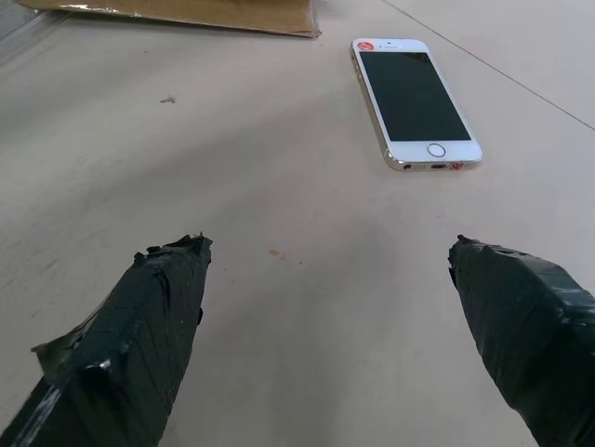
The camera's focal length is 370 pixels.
Quick one: depth of the point at (259, 276) (millimeters)? No need to be exact. Number only.
Answer: 157
Looking at this photo, what's the depth of the point at (464, 127) (millimeters)? No need to be exact. Number only.
Answer: 219
From the camera, how far is the point at (20, 43) (millimeters)? No need to be exact. Number only.
Answer: 244
